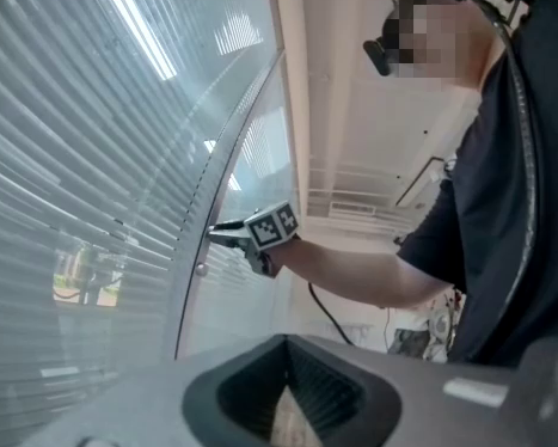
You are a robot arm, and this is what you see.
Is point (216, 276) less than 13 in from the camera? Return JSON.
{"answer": false}

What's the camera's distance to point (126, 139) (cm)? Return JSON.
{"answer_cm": 21.9}

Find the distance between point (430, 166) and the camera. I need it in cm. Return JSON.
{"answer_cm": 197.6}

